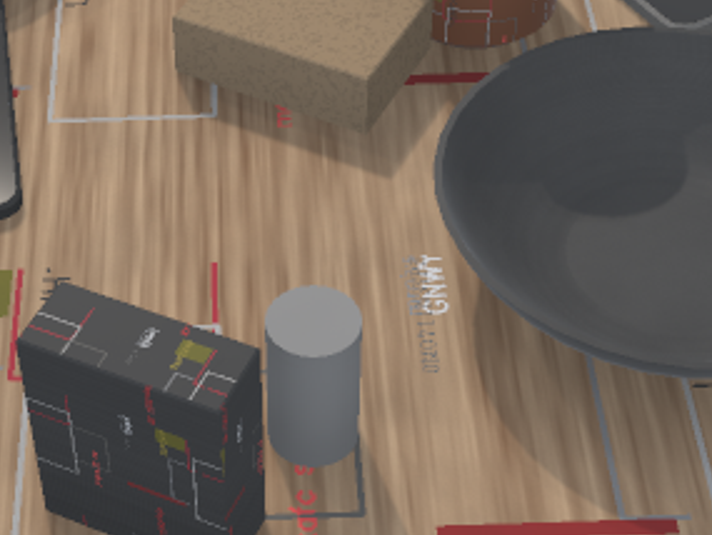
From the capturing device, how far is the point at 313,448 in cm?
58.3

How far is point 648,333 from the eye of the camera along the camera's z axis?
2.071ft

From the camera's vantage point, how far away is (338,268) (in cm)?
65.7

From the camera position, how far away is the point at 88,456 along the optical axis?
0.540 m

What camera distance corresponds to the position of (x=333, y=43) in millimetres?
704
